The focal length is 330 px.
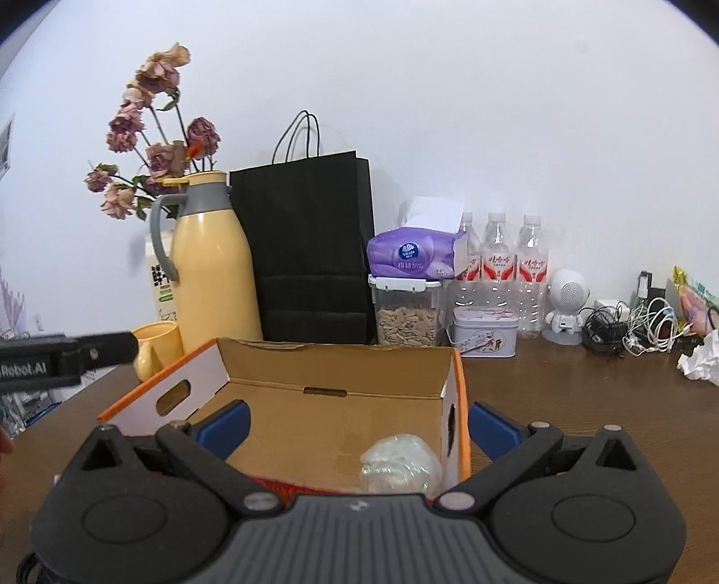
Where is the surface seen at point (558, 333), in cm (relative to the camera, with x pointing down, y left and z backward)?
(1.7, -37.1, -54.9)

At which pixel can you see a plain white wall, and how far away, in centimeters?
(450, 112), 51.3 centimeters

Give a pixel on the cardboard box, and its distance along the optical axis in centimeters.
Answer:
(333, 378), 42.5 centimeters

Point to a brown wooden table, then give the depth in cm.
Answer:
(584, 404), 35.1 cm

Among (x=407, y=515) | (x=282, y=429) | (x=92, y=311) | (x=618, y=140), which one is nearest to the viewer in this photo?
(x=407, y=515)

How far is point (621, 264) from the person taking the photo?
0.52 meters

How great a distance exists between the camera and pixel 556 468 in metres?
0.08

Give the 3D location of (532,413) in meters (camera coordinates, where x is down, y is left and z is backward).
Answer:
(0.108, -0.205, -0.353)

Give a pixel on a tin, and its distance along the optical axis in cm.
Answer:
(483, 337), 49.9 cm

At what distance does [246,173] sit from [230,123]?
0.20 meters

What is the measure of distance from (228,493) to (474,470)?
0.28m

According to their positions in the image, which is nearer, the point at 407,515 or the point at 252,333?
the point at 407,515

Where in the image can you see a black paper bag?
[310, 251]

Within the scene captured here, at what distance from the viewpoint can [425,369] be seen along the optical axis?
0.39 metres

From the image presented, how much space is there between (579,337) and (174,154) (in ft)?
2.62

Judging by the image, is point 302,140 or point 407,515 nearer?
point 407,515

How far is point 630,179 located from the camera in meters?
0.46

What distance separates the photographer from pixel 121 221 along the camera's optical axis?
2.461 feet

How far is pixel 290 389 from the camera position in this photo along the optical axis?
17.37 inches

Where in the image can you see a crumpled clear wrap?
[400, 463]

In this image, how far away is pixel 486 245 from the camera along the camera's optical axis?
55.6 centimetres

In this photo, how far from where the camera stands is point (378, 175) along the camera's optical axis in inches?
22.97

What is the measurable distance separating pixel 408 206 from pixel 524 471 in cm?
53.3
